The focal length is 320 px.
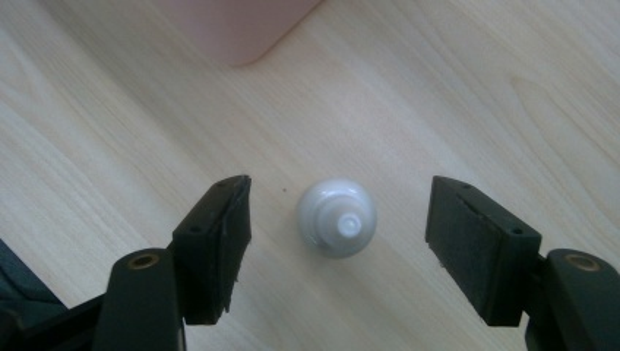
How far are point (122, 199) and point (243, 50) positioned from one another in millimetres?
106

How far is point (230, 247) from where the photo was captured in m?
0.077

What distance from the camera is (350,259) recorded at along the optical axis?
171 millimetres

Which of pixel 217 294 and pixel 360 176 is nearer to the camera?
pixel 217 294

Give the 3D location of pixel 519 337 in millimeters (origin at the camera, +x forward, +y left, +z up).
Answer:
(169, -113, -87)

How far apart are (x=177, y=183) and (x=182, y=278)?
11.6cm

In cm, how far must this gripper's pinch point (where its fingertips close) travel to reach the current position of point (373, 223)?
6.3

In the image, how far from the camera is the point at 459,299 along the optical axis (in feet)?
0.558

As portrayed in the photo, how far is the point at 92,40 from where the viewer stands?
0.177 m

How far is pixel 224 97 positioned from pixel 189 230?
0.401ft

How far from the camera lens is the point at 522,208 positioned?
172 mm

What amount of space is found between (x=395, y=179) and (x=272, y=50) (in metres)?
0.098

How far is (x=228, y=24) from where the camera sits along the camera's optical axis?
0.575 feet

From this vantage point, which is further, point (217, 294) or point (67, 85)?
point (67, 85)

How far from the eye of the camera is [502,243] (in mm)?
67

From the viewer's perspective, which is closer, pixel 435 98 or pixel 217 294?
pixel 217 294

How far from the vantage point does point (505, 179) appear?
17.3 cm

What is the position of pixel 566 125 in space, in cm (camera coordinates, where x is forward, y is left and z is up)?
(17.4, -14.1, 2.8)

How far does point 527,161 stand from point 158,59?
0.211m

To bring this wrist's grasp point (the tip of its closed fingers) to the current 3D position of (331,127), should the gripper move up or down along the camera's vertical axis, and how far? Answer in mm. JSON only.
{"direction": "up", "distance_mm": 32}

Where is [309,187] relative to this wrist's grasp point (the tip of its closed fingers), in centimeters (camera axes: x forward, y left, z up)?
(6.0, 0.9, 0.0)

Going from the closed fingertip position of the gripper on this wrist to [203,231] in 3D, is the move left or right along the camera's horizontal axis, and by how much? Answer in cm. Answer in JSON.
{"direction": "left", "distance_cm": 3.1}

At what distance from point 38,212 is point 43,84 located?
7.1 centimetres

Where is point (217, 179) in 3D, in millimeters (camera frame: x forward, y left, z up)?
(173, 50, -2)

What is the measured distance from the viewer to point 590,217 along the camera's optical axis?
0.171 metres
